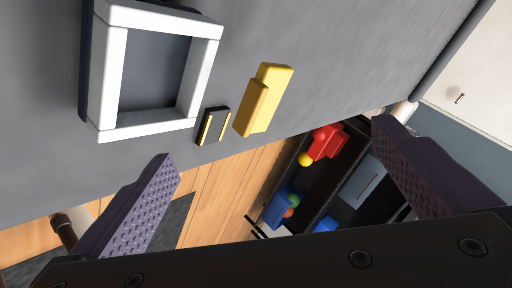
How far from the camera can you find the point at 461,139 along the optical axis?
2649 millimetres

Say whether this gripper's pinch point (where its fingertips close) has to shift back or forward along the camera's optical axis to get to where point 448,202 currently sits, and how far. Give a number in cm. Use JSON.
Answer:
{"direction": "back", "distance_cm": 7.3}

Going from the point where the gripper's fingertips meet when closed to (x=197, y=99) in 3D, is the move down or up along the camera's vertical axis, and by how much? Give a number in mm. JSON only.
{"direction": "up", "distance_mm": 44}

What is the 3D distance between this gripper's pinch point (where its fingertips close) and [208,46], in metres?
0.117

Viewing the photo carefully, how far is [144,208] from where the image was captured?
0.122m

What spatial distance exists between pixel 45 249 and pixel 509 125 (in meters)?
3.510

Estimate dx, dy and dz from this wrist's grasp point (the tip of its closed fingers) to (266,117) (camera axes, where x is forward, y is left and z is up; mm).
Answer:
(117, -4, 30)

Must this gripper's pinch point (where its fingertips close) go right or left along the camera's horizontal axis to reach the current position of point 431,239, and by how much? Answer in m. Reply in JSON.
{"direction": "right", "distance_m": 0.029}

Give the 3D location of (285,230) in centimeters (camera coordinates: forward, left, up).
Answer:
(427.1, -46.3, -135.9)

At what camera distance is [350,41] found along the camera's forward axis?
0.532m

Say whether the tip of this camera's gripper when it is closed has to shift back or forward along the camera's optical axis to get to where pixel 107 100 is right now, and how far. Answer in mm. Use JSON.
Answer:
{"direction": "forward", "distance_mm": 33}

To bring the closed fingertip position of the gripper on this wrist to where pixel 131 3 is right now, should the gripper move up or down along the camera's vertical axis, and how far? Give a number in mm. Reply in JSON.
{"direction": "up", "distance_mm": 91}

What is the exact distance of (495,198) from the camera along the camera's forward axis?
0.076 meters

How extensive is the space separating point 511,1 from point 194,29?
3106 mm

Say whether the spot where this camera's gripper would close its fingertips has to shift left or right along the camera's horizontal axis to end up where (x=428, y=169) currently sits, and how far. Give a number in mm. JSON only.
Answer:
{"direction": "right", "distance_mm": 52}

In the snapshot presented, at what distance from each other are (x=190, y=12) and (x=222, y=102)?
153 millimetres

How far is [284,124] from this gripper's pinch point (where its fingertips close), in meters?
0.399

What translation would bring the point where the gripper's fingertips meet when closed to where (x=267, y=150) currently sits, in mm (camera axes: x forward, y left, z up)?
(2628, -111, -63)

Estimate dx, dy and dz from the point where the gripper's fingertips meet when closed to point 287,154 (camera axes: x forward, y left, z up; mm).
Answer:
(3146, -375, -124)

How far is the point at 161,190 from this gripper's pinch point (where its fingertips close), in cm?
6.0
